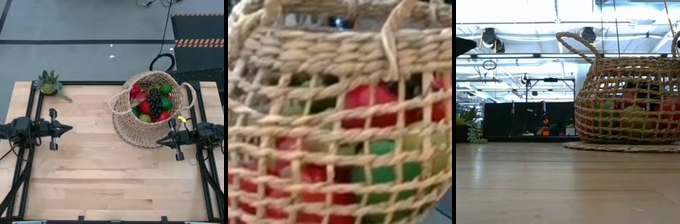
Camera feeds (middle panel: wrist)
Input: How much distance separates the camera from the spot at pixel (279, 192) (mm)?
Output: About 380 millimetres
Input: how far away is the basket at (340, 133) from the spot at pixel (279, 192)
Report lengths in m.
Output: About 0.067 metres
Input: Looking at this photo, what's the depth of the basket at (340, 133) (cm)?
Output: About 36.2 centimetres
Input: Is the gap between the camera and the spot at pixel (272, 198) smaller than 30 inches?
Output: Yep
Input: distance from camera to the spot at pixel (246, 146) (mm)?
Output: About 381 millimetres
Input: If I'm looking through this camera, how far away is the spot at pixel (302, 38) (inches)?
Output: About 14.6 inches
